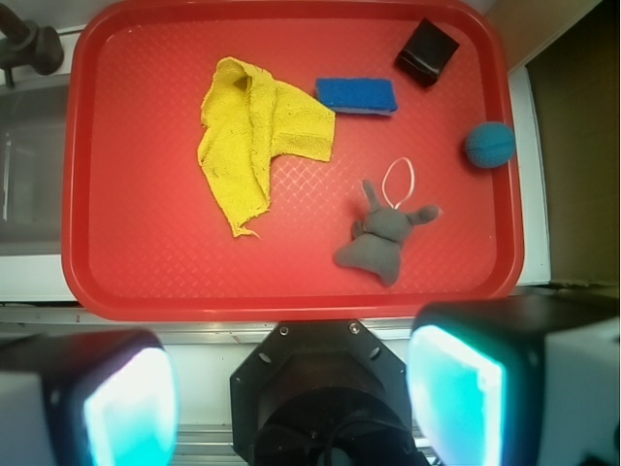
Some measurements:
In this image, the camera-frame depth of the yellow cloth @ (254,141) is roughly 10.6 inches.
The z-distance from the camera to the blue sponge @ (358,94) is 10.9 inches.
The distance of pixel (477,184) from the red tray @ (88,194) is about 14.3 inches.
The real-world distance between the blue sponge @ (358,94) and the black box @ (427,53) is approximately 3.0 inches.
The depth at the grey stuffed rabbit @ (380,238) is 10.1 inches.
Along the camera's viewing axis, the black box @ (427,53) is 11.0 inches out.
